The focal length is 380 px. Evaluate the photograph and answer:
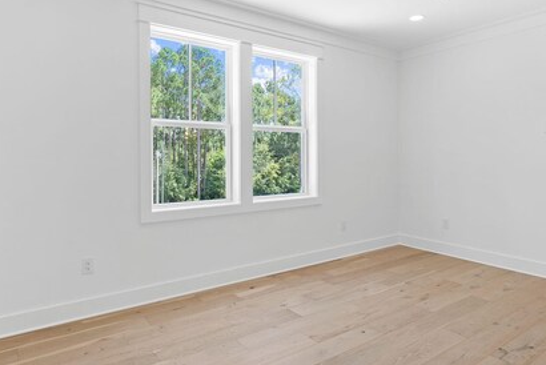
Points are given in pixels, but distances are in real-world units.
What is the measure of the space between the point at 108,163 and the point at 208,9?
5.18 ft

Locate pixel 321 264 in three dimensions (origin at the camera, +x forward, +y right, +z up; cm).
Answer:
(422, 54, -89)

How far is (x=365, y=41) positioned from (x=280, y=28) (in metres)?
1.30

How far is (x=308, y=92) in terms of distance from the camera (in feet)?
14.1

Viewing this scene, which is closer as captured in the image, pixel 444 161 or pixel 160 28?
pixel 160 28

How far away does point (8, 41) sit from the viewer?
2578mm

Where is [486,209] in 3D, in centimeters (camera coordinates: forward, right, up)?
(413, 236, -29)

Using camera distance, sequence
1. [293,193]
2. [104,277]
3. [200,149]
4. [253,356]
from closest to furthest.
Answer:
1. [253,356]
2. [104,277]
3. [200,149]
4. [293,193]

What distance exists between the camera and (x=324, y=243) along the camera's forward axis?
14.2 ft

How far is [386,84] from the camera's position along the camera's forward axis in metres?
4.85

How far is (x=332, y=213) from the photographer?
4.40 meters

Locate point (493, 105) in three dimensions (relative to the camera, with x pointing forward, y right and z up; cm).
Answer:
(401, 240, 84)

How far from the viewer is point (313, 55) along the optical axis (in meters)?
4.13

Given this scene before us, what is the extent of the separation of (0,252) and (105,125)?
3.53 feet

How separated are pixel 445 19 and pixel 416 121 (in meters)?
1.35

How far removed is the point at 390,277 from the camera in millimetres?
3735

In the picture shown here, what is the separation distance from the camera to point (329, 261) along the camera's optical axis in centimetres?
431

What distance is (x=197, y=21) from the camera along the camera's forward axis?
3308mm

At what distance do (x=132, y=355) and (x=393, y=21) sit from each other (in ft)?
12.3

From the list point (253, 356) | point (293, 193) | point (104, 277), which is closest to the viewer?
point (253, 356)

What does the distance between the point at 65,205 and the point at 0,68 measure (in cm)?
100

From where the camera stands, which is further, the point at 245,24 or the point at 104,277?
the point at 245,24

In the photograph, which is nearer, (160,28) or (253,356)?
(253,356)
